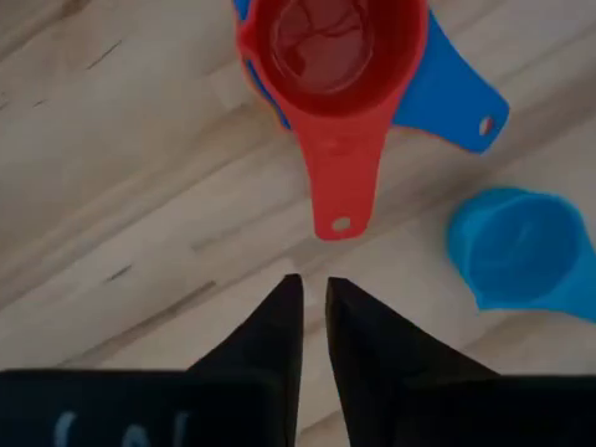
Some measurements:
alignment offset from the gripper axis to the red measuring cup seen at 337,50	Right: 1.7 centimetres; up: 7.1 centimetres.
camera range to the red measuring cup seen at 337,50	20.7 centimetres.
